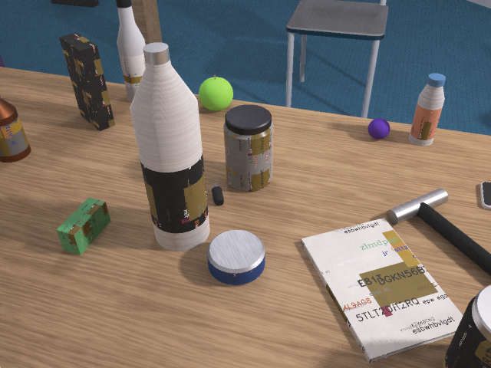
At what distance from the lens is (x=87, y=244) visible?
733 mm

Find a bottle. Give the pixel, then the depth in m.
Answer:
(428, 111), 0.881 m

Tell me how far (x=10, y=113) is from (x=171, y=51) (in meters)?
2.29

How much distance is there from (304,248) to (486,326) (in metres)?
0.30

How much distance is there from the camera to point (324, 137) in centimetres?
96.1

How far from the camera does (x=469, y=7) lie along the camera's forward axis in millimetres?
3579

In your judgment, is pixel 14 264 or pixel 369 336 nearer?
pixel 369 336

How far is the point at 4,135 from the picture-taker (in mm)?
878

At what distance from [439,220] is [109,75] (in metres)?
2.45

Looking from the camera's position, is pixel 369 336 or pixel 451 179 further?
pixel 451 179

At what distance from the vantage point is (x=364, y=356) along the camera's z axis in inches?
22.89

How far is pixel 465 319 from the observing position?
502mm

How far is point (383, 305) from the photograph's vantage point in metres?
0.63

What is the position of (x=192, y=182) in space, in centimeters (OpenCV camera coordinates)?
(-7.3, -0.3, 65.3)

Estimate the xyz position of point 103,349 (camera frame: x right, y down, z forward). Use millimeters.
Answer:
(-180, 211, 596)

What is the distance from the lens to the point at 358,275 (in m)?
0.67

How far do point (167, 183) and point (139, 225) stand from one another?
0.17 meters

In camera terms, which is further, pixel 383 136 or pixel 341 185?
pixel 383 136
